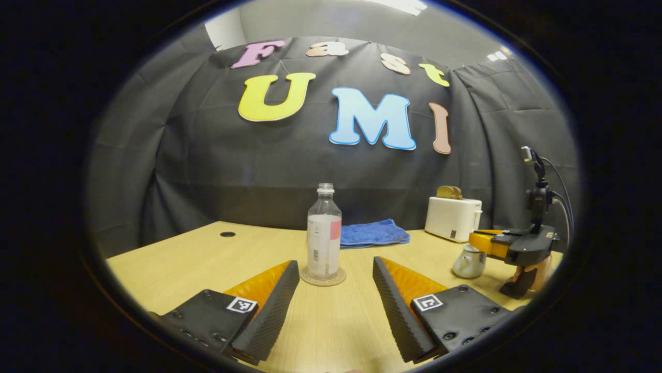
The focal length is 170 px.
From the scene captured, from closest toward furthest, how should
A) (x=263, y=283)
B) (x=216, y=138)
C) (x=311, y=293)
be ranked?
(x=263, y=283), (x=311, y=293), (x=216, y=138)

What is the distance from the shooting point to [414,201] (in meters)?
0.664

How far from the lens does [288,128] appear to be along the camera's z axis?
623mm

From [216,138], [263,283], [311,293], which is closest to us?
[263,283]

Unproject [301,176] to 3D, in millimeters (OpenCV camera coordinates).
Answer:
(-119, -54, 628)

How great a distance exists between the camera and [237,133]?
0.612 metres

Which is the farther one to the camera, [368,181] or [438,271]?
[368,181]

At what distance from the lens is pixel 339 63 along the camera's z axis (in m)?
0.631

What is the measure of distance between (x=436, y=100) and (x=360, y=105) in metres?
0.491

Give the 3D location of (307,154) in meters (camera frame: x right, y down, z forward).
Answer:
(-0.096, -0.151, 0.627)

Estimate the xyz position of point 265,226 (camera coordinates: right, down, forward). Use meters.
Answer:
(-0.287, 0.184, 0.650)

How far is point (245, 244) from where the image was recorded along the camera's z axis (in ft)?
1.454

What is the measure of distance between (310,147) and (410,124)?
47.8cm

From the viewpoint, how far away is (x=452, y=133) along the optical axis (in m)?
0.683

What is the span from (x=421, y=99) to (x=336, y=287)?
0.969 meters

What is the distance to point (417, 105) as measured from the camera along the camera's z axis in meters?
0.657

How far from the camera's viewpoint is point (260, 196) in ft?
2.061

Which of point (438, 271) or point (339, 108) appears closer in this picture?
point (438, 271)

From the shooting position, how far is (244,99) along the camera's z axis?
0.608m

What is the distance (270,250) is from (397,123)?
0.744m

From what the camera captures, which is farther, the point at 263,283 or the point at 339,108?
the point at 339,108

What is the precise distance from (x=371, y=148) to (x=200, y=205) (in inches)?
33.25

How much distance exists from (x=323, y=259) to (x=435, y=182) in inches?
25.89
